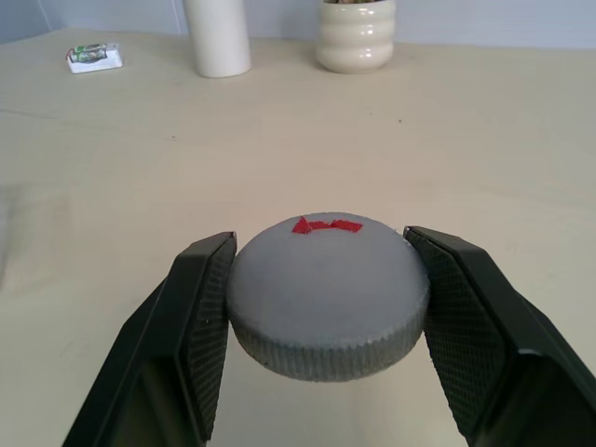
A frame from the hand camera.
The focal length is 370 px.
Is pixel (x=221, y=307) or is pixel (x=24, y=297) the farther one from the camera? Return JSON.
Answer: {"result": "pixel (x=24, y=297)"}
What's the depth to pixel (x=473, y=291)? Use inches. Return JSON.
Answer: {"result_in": 2.6}
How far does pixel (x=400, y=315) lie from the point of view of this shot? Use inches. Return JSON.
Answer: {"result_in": 2.8}
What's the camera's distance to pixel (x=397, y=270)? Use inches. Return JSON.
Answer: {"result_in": 3.2}
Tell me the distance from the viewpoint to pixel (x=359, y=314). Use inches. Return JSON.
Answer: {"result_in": 2.8}
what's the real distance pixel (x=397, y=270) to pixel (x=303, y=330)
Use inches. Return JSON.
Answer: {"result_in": 1.1}
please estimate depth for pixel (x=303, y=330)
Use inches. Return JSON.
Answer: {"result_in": 2.7}
